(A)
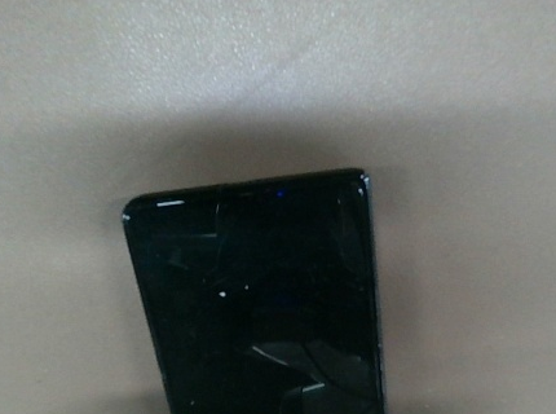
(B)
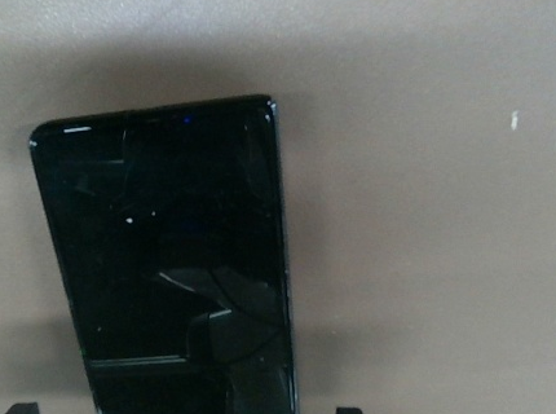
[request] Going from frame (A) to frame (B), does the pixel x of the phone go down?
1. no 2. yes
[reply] 2
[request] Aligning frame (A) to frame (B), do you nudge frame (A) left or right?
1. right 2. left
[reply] 2
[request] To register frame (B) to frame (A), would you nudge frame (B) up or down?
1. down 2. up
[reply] 1
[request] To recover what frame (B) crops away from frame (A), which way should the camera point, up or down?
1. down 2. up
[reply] 2
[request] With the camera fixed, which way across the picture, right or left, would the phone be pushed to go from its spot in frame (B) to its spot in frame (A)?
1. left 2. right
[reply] 2
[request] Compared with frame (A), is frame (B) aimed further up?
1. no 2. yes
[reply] 1
